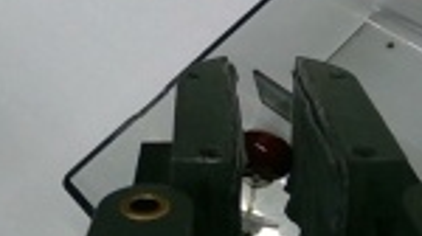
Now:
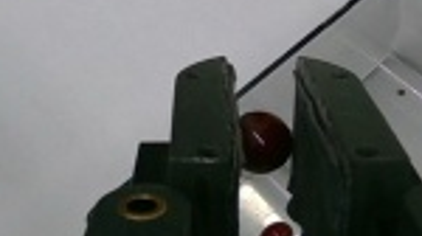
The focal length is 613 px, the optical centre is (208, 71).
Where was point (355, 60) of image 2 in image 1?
[338, 18]
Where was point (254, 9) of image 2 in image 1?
out of view
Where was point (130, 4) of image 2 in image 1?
out of view
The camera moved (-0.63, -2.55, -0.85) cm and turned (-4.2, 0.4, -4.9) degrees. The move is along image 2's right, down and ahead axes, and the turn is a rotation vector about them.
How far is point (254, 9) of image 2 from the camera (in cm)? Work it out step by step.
Same point in image 1: out of view, so can't triangulate
Depth by eye ≈ 24.4 cm
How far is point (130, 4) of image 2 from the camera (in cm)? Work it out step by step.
Same point in image 1: out of view, so can't triangulate
Depth by eye ≈ 26.1 cm
